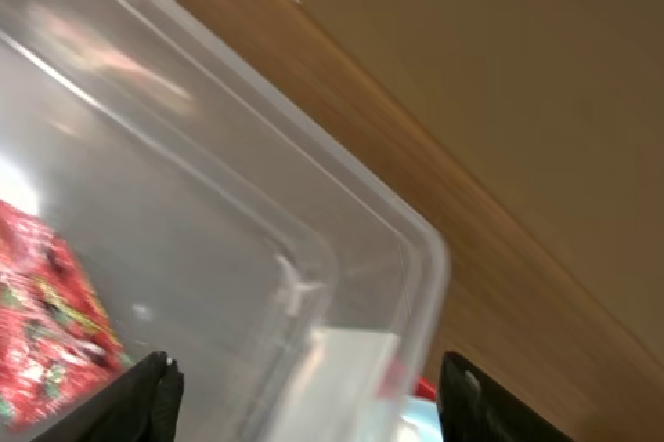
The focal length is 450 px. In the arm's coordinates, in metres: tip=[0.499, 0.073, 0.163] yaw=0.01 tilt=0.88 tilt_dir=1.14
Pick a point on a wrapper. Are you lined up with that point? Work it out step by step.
Wrapper: pixel (11, 299)
Going straight down, the gripper lands at: (161, 365)
Error right in the image: about -0.073 m
Error up in the image: about 0.030 m
Image right, in the arm's axes = (cos(yaw), sin(yaw)) = (cos(0.01), sin(0.01)) = (1.000, 0.010)
Image up, in the arm's axes = (-sin(yaw), cos(yaw)) = (-0.010, 1.000)
Move = error right * image right + error up * image up = -0.073 * (1.000, 0.010) + 0.030 * (-0.010, 1.000) = (-0.073, 0.029) m
New position = tip + move = (0.499, 0.073) + (-0.073, 0.029) = (0.426, 0.102) m
Length of the move = sqrt((-0.073)^2 + 0.029^2) = 0.079 m
Lined up (within 0.02 m)? 0.079 >= 0.02, so no
